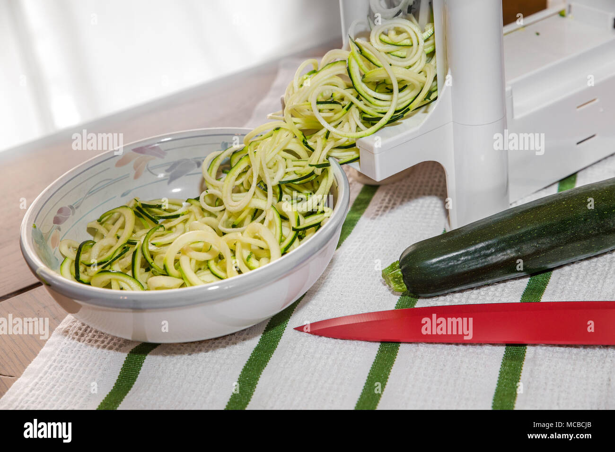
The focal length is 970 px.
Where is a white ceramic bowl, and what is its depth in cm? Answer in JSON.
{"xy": [166, 306], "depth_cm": 59.9}
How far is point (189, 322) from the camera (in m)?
0.614
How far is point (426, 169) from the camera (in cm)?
86.1
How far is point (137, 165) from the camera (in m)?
0.771
